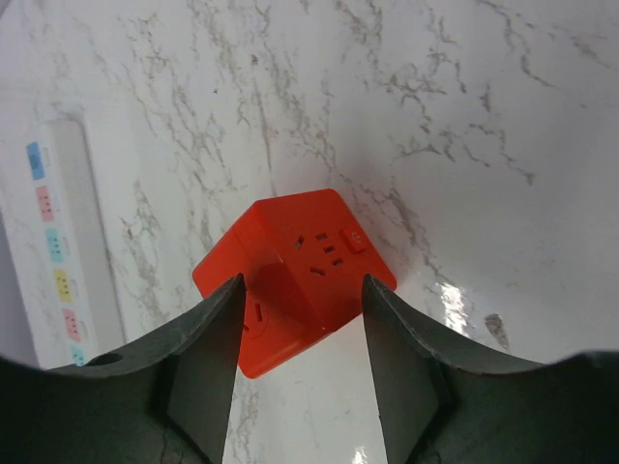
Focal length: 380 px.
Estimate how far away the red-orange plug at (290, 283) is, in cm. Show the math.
Real size ≈ 5.6 cm
Edge pixels: (244, 212), (325, 335)
Apparent size = √((325 - 244)² + (335 - 212)²) = 147 px
Depth = focal length × real size / apparent size = 380 × 5.6 / 147 = 14.5 cm
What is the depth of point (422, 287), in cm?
17.2
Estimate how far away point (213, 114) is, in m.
0.238
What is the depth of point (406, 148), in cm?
16.5
